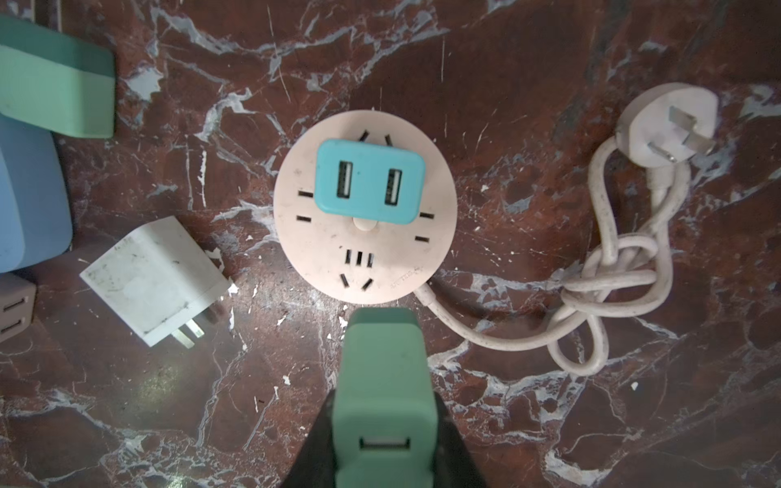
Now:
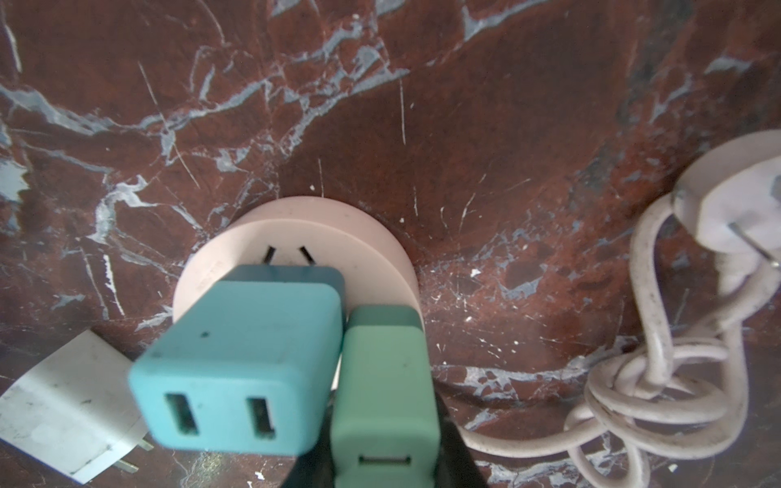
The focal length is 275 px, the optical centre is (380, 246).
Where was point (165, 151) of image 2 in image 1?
[271, 70]
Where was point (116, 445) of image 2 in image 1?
[192, 304]
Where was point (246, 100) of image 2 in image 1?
[337, 39]
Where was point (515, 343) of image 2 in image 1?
[511, 253]
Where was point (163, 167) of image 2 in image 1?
[266, 83]
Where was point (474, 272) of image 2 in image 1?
[483, 188]
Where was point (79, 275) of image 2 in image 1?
[178, 168]
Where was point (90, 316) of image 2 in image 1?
[177, 206]
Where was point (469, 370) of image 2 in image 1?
[474, 276]
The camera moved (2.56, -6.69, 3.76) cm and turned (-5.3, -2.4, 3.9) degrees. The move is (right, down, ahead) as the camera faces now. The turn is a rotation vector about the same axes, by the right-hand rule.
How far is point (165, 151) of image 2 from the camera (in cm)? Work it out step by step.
In image 1: (271, 70)
Lens distortion: small, but non-square pixels can throw off triangulation
Estimated depth ≈ 11.2 cm
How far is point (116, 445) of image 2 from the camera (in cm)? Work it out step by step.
In image 1: (192, 304)
Lens distortion: small, but non-square pixels can throw off triangulation
Estimated depth ≈ 13.4 cm
